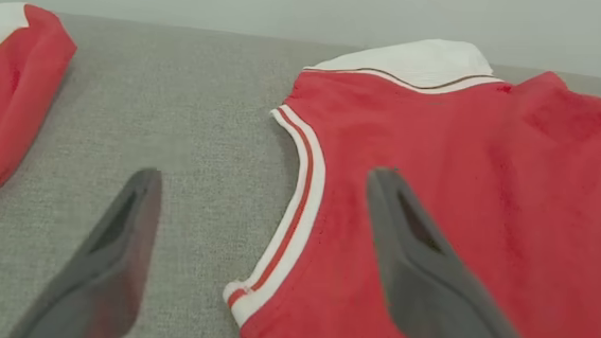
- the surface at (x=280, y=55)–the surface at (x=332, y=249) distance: 20.1 cm
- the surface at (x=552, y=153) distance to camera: 32.1 cm
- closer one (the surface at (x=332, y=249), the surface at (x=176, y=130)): the surface at (x=332, y=249)
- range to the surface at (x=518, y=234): 27.0 cm
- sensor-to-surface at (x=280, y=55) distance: 39.6 cm
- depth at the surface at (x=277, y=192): 26.3 cm
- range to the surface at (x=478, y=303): 7.5 cm
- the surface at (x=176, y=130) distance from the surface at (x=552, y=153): 22.1 cm
